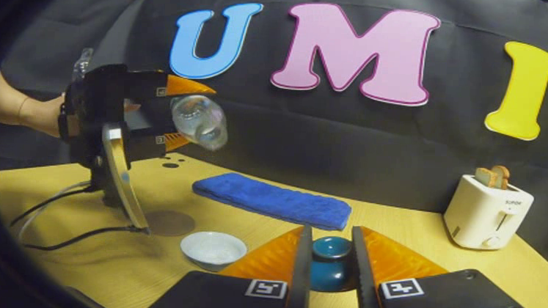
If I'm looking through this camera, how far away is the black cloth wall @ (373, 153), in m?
0.495 meters

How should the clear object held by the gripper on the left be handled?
Hold it gently but securely so it doesn't get crushed or dropped.

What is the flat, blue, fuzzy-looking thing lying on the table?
It looks like a folded blue towel or cloth.

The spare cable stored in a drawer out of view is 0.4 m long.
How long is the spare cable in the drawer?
The spare cable is 0.4 m long.

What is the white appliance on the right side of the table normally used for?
Toasting bread

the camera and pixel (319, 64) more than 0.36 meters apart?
Yep

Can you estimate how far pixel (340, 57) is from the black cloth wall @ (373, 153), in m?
0.277 meters

